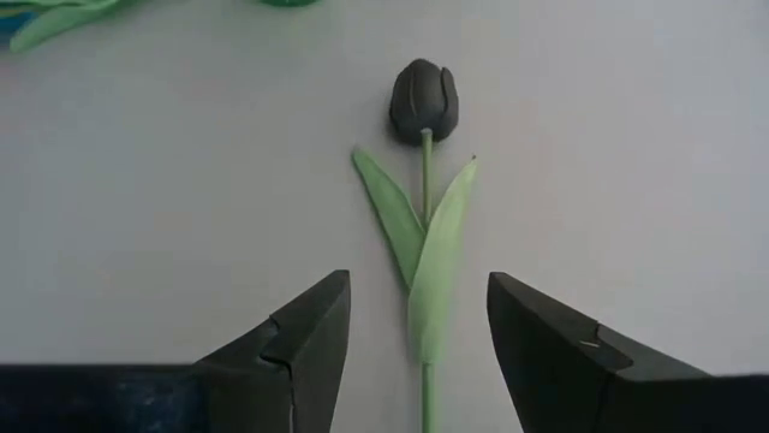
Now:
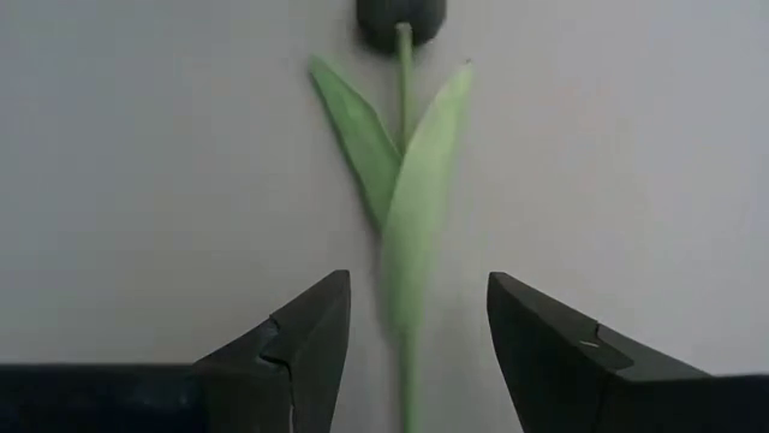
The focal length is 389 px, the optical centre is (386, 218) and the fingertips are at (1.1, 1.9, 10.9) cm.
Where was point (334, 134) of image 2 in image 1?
[371, 208]
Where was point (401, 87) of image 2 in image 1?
[424, 176]
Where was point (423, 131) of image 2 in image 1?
[441, 212]
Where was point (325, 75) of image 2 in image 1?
[366, 164]
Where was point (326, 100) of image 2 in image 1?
[366, 182]
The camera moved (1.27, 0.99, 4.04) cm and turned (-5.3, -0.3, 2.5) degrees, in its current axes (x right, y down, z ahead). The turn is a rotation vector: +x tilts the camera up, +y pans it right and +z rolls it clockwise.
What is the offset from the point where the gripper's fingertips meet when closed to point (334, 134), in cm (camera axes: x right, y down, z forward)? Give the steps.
Same point in image 1: (371, 208)
Lens distortion: small
Without the rotation = (371, 208) rotated by (5.3, 0.3, -2.5) degrees = (372, 172)
Shift in x = 372 - 334 = 38 px
Pixels from centre = 372 - 386 = -14 px
Depth = (focal length * move right - pixels from centre * move ahead) / shift = (389 * 1.27 - (-14) * 4.04) / 38 = (494.03 - (-56.56)) / 38 = 550.59 / 38 = 14.5 cm
Right of the camera = (x - centre x) * depth / focal length = (334 - 386) * 14.5 / 389 = -1.9 cm
Down from the camera = (y - centre y) * depth / focal length = (134 - 218) * 14.5 / 389 = -3.1 cm
From the fingertips = (right, down, depth) - fingertips = (-1.9, -3.1, 14.5) - (1.1, 1.9, 10.9) = (-3.0, -5.0, 3.6) cm
Would closing now pinch that exact spot? no
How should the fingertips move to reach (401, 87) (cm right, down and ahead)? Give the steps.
Same point in image 1: (424, 176)
Lens distortion: small
Without the rotation = (424, 176) rotated by (5.3, 0.3, -2.5) degrees = (424, 137)
Shift in y = 137 - 87 = 50 px
Pixels from centre = 137 - 218 = -81 px
Depth = (focal length * move down - pixels from centre * move ahead) / shift = (389 * 0.99 - (-81) * 4.04) / 50 = (385.11 - (-327.24)) / 50 = 712.35 / 50 = 14.2 cm
Right of the camera = (x - centre x) * depth / focal length = (401 - 386) * 14.2 / 389 = 0.5 cm
Down from the camera = (y - centre y) * depth / focal length = (87 - 218) * 14.2 / 389 = -4.8 cm
From the fingertips = (right, down, depth) - fingertips = (0.5, -4.8, 14.2) - (1.1, 1.9, 10.9) = (-0.6, -6.7, 3.3) cm
Would closing now pinch that exact spot? no
